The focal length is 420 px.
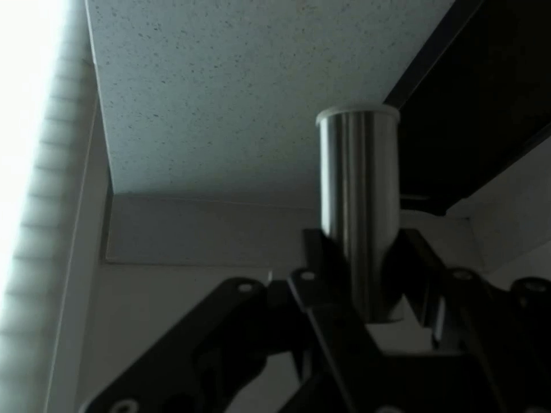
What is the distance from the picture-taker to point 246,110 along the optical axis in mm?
483

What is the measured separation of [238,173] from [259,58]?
8.25 inches

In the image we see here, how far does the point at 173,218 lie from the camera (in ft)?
2.088

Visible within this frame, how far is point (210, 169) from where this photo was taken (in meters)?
0.583

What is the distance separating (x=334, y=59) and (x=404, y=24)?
0.071 metres

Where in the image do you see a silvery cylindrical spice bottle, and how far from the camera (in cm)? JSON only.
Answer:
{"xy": [360, 172], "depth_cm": 15.1}

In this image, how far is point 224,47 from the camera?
400 mm

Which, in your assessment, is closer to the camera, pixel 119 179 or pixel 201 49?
pixel 201 49

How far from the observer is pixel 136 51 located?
1.309 ft

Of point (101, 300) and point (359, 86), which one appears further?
point (101, 300)

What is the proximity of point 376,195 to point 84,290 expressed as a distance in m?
0.523

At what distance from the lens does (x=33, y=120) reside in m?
0.744

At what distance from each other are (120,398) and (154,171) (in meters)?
0.522

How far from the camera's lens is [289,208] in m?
0.696

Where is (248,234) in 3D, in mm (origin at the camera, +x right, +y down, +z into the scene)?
(-42, 44, 657)

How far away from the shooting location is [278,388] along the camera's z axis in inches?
23.31

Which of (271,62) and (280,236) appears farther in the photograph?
(280,236)

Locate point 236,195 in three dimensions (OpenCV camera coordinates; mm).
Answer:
(-61, -17, 652)
